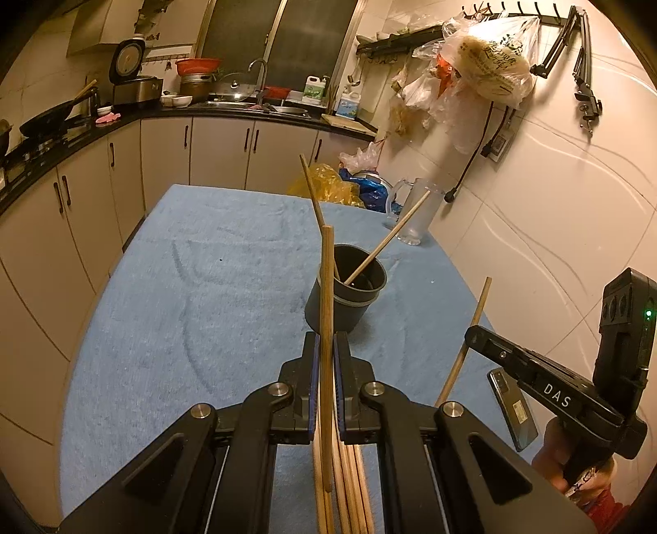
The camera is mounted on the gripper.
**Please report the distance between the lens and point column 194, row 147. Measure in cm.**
117.7 centimeters, roughly.

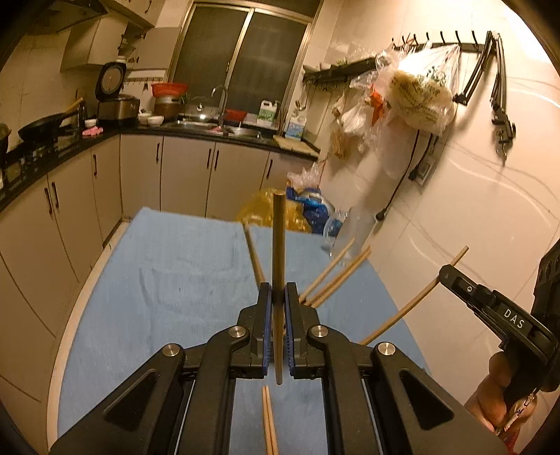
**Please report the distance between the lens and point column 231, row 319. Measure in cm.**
35.2 centimeters, roughly.

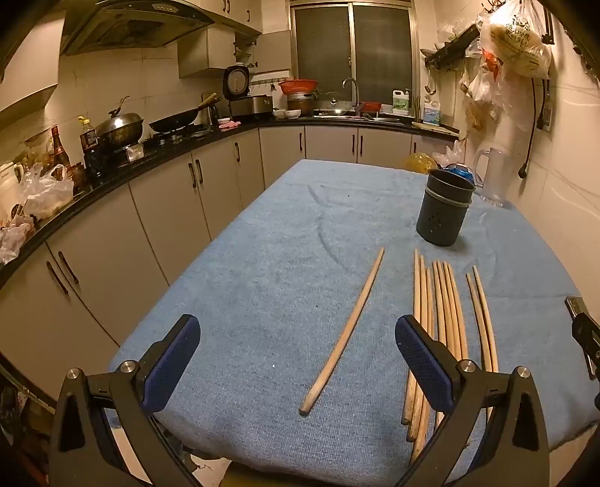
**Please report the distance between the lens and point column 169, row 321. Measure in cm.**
20.9 centimeters, roughly.

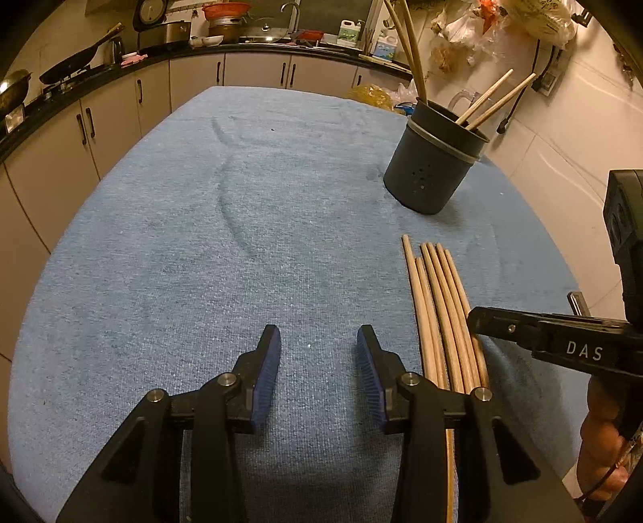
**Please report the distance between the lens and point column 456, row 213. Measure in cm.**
25.2 centimeters, roughly.

